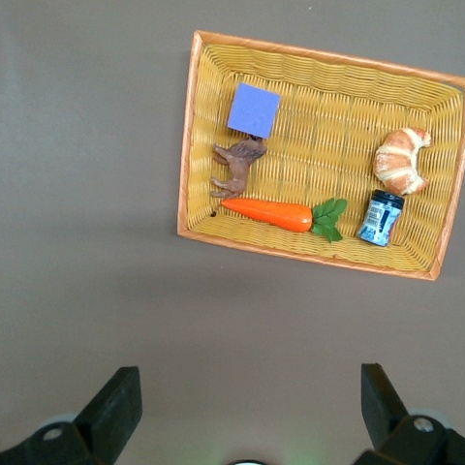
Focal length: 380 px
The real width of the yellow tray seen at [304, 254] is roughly 15.4 in.
